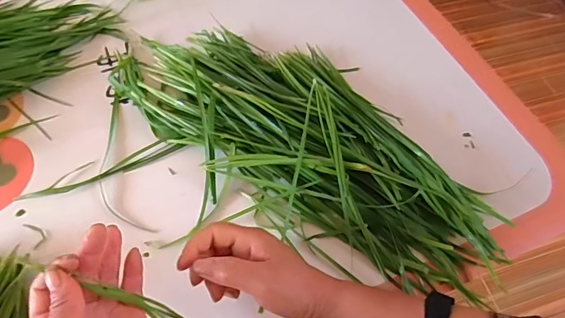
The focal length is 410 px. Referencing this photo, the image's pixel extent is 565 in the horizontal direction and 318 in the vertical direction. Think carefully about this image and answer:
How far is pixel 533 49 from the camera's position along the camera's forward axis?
4.819 feet

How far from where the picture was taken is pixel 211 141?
17.24 inches

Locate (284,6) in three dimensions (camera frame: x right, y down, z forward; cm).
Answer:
(0.4, -20.9, 56.9)

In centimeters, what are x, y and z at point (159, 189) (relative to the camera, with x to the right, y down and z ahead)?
(-12.7, 3.1, 44.3)

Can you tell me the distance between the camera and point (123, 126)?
19.07 inches

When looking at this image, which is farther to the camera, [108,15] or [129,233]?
[108,15]

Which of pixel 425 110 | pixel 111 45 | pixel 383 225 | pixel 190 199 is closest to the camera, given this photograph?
pixel 383 225

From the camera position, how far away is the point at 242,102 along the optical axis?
43.9 centimetres

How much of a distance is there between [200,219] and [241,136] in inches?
3.65

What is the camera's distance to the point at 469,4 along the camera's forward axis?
5.278 ft

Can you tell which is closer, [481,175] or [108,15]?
[481,175]

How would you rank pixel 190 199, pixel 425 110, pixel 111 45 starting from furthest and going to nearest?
pixel 111 45, pixel 425 110, pixel 190 199

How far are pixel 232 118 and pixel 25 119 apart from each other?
0.804 ft

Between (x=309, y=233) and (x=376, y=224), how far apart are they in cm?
6.7

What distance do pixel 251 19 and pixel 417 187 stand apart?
0.33 m

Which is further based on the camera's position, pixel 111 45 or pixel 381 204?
pixel 111 45

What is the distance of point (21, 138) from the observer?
47.9cm

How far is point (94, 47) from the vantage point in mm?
556

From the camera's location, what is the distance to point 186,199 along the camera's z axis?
0.44 meters

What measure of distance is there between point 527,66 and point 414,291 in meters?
1.30

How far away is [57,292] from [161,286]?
0.377 feet

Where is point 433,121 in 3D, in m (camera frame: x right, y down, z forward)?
(0.181, -0.045, 0.482)

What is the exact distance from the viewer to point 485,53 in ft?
5.23
